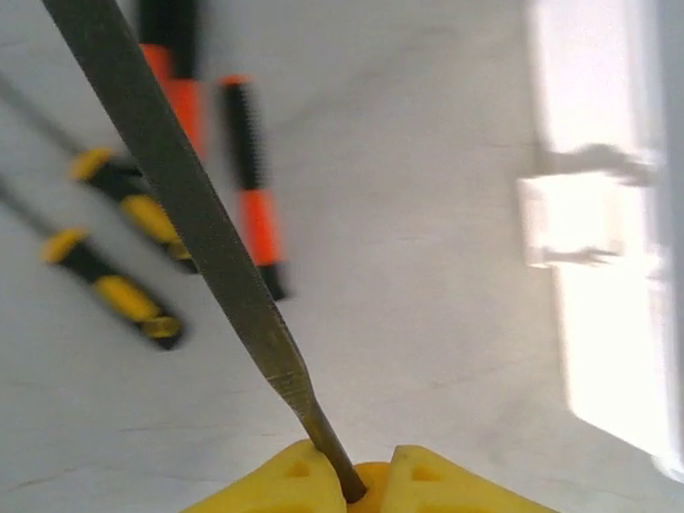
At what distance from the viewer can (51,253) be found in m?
0.196

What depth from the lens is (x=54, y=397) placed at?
8.21 inches

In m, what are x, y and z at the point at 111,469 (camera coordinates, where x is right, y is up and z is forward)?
(-0.097, -0.089, 0.217)

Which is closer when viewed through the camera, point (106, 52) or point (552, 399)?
point (106, 52)

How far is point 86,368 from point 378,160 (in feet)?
0.513

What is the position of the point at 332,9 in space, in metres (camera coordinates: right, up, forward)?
(-0.004, 0.111, 0.240)

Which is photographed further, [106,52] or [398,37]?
[398,37]

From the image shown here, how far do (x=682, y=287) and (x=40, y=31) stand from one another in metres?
0.371

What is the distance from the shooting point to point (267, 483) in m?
0.075

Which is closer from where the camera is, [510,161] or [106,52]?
[106,52]

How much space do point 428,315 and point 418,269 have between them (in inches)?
0.96

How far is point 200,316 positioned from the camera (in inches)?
8.93

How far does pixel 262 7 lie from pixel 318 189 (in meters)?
0.081

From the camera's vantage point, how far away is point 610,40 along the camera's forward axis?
0.226 m

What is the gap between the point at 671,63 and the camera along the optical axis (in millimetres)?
311

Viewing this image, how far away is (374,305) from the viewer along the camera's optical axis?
256mm

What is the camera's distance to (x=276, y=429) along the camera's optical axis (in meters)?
0.242
